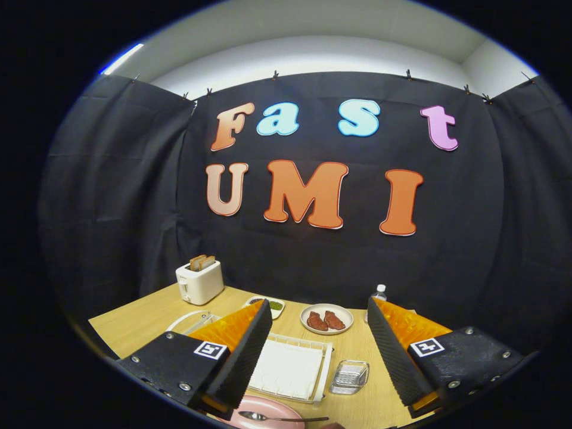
Operator: Depth reading at the spot at pixel (416,258)?
Robot: 25.2 in.
Operator: Tell me how far into the scene the spot at pixel (285,310) sits, measured from the camera.
Robot: 26.5 in.
Operator: Give me the depth of the spot at pixel (349,188).
Robot: 28.8 in.
Operator: camera to the spot at pixel (363,151) distance pls
Robot: 27.8 in.
Operator: Give the depth of the spot at pixel (277,253) relative to the camera.
Robot: 33.5 in.
Operator: Less than 30 in from the camera: is that where the spot at pixel (244,264) is?
Robot: No.
